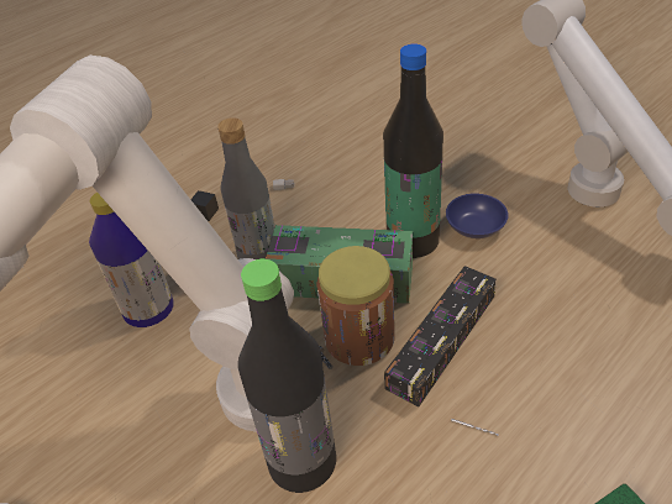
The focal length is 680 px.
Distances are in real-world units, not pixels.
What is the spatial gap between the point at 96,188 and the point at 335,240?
37.1 cm

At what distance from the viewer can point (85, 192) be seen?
3.681 feet

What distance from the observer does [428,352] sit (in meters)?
0.80

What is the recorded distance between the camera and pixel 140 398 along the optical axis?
0.83 metres

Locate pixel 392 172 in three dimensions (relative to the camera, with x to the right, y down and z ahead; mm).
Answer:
(72, -102, 867)

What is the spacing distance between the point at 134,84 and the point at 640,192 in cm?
77.0

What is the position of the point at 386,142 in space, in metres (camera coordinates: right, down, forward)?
(0.063, -0.137, 0.847)

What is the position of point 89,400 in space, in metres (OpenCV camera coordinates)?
(-0.297, 0.179, 0.832)

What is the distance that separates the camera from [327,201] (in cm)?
105.8

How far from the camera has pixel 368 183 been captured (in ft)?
3.55

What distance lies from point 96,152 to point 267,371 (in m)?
0.23

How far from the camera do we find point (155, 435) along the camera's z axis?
2.596 ft

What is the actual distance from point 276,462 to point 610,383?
39.8 centimetres

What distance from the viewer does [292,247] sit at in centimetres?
90.1

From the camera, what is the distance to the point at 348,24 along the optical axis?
1.47 meters

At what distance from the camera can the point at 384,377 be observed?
31.14 inches
